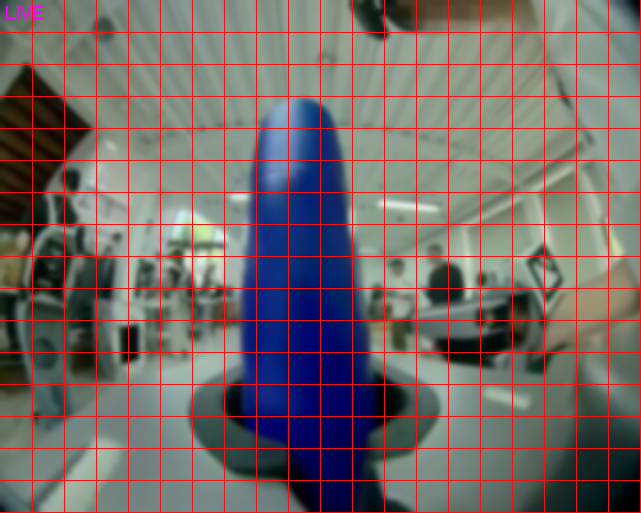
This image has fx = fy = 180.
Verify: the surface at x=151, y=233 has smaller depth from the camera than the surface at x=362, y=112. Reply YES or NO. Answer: NO
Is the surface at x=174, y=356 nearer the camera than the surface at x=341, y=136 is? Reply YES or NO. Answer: NO
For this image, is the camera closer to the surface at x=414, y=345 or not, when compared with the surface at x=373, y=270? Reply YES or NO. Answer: YES
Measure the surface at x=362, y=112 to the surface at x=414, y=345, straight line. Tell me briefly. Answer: 13.9 feet or so.
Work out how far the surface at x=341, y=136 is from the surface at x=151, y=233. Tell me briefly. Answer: It comes to 28.2 feet.
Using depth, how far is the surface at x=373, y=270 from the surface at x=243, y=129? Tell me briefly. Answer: Close to 16.6 feet.
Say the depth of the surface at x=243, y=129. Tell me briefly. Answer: Depth: 5.4 feet.
